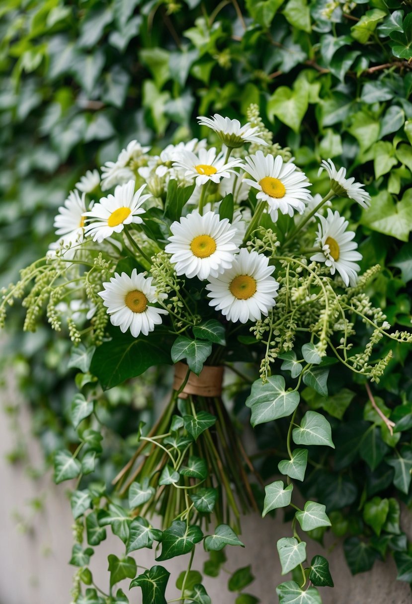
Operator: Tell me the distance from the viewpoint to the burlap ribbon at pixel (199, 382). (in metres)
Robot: 0.649 metres
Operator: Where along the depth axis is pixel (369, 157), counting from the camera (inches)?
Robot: 27.2 inches
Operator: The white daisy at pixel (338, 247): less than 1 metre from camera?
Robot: yep
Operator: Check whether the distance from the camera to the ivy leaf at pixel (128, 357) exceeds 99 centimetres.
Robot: nope
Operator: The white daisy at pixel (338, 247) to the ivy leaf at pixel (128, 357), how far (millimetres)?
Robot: 191 millimetres
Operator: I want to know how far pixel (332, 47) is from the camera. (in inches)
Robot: 27.2 inches
